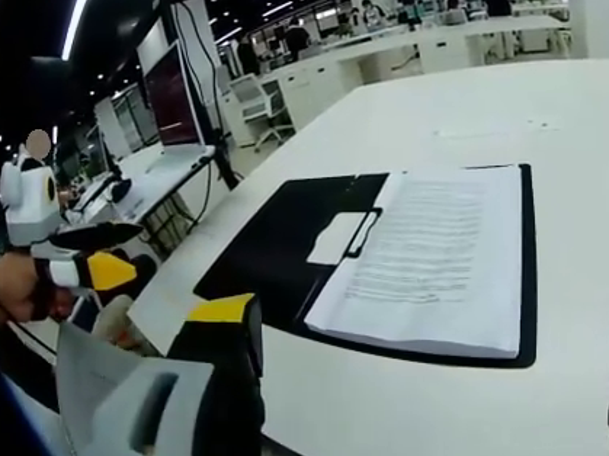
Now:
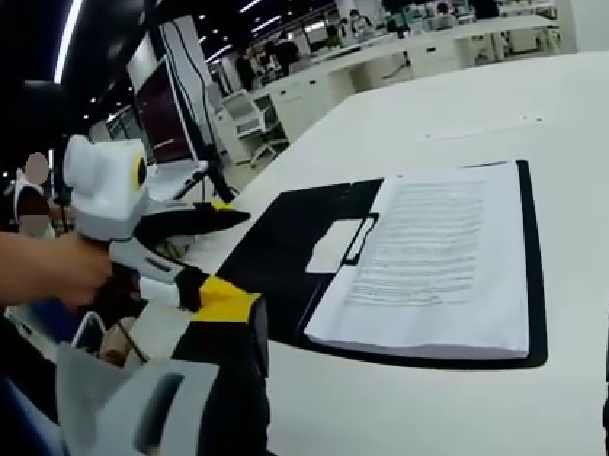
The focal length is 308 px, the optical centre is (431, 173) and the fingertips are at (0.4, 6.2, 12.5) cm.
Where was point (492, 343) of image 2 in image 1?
[484, 342]
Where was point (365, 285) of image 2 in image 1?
[365, 279]
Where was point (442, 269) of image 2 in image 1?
[441, 268]
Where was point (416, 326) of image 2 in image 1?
[412, 321]
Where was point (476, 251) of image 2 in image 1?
[474, 253]
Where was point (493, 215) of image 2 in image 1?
[493, 218]
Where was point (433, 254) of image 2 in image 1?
[433, 253]
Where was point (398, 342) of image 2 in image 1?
[395, 335]
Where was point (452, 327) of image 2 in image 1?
[447, 325]
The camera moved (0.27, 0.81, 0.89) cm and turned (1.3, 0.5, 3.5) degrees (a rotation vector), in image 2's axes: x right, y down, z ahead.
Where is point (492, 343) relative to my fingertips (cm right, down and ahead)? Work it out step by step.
Match in image 1: (484, 342)
Lens distortion: too large to triangulate
Estimated depth ≈ 21.5 cm
Right of the camera ≈ 4.8 cm
Down from the camera ≈ 13.6 cm
Offset = (right, down, depth) − fingertips = (4.8, 13.6, 21.5) − (0.4, 6.2, 12.5) = (4.4, 7.4, 9.0) cm
Between the fingers? no
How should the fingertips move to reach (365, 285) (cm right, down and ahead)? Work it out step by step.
Match in image 1: (365, 279)
Lens distortion: small
Corrected for the turn = (365, 279) rotated by (-1.3, -0.5, -3.5) degrees = (369, 291)
Parallax in y = 291 − 285 = 6 px, too small to triangulate
Estimated depth ≈ 30.9 cm
Right of the camera ≈ -7.1 cm
Down from the camera ≈ 12.0 cm
Offset = (right, down, depth) − fingertips = (-7.1, 12.0, 30.9) − (0.4, 6.2, 12.5) = (-7.5, 5.8, 18.4) cm
Between the fingers? no
